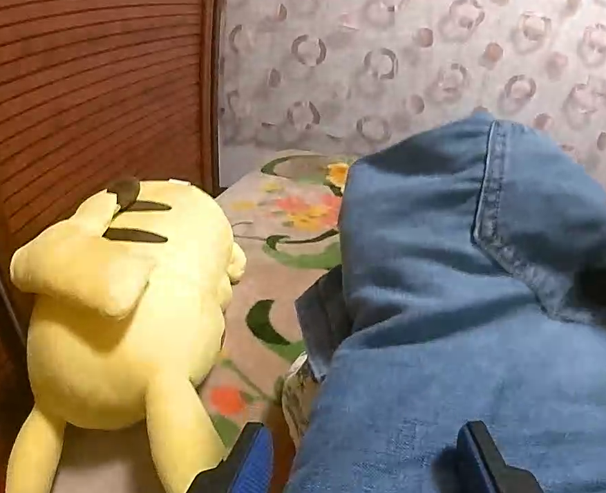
Where in the image can you see the yellow plush toy? Write skip for anything that's not in the picture.
125,307
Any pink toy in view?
no
